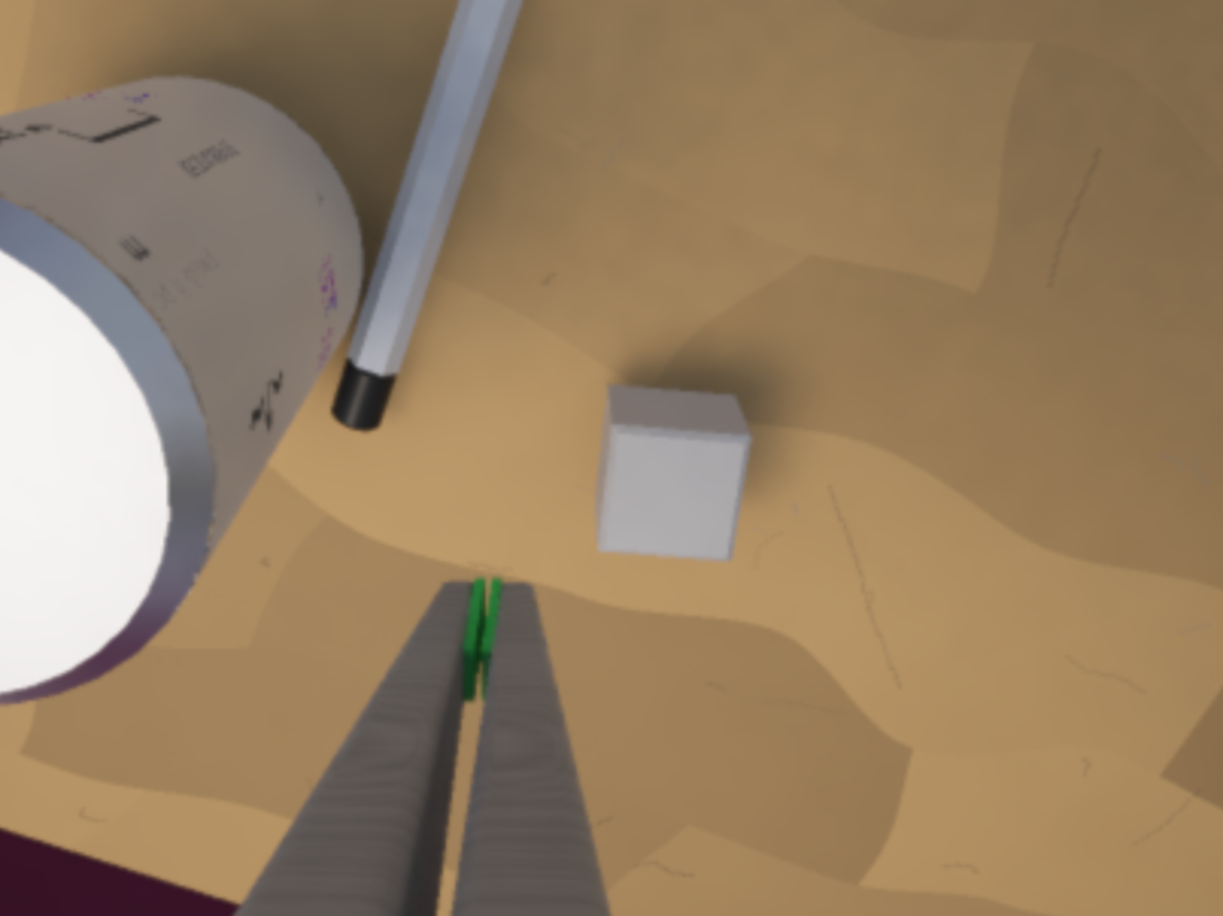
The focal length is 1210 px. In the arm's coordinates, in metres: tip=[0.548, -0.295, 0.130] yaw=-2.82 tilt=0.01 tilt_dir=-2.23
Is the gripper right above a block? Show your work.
Block: at (672, 474)
Where the gripper would land: (516, 364)
Offset right in the image ~ 0.031 m
Offset up in the image ~ -0.014 m
Image right, in the arm's axes = (cos(yaw), sin(yaw)) = (cos(-2.82), sin(-2.82)) = (-0.949, -0.316)
Image up, in the arm's axes = (-sin(yaw), cos(yaw)) = (0.316, -0.949)
Move = offset right * image right + offset up * image up = 0.031 * (-0.949, -0.316) + (-0.014) * (0.316, -0.949) = (-0.034, 0.003) m
New position = tip + move = (0.548, -0.295) + (-0.034, 0.003) = (0.514, -0.292) m
Length of the move = sqrt((-0.034)**2 + 0.003**2) = 0.034 m
Lined up (within 0.02 m)? 0.034 >= 0.02, so no
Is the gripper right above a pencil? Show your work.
Pencil: at (459, 98)
Where the gripper would land: (516, 364)
Offset right in the image ~ -0.010 m
Offset up in the image ~ 0.054 m
Image right, in the arm's axes = (cos(yaw), sin(yaw)) = (cos(-2.82), sin(-2.82)) = (-0.949, -0.316)
Image up, in the arm's axes = (-sin(yaw), cos(yaw)) = (0.316, -0.949)
Move = offset right * image right + offset up * image up = -0.010 * (-0.949, -0.316) + 0.054 * (0.316, -0.949) = (0.027, -0.048) m
New position = tip + move = (0.548, -0.295) + (0.027, -0.048) = (0.575, -0.343) m
Length of the move = sqrt(0.027**2 + (-0.048)**2) = 0.055 m
Lined up (within 0.02 m)? 0.055 >= 0.02, so no
